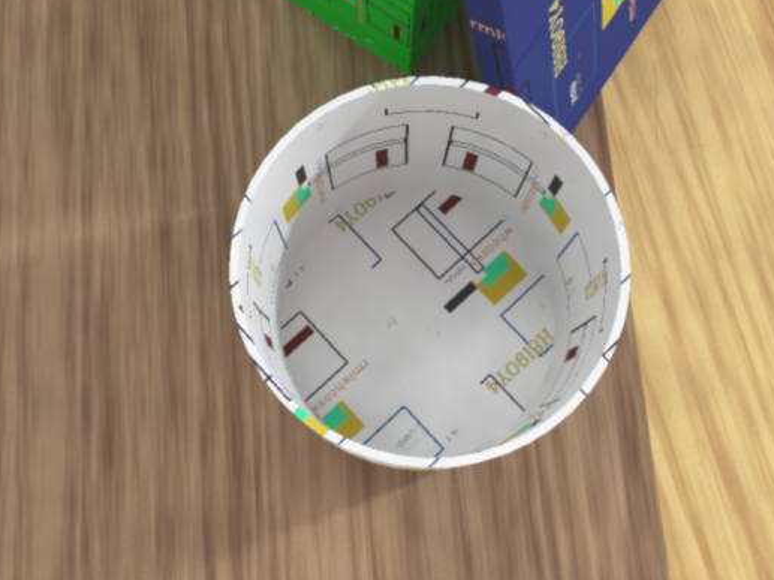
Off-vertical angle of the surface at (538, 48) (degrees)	15 deg
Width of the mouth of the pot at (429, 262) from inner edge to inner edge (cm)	10.6 centimetres
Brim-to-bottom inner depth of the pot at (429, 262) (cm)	9.4 centimetres
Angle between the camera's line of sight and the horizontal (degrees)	78 deg
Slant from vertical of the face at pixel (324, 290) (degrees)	90 deg
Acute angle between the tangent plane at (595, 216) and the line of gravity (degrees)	0 deg
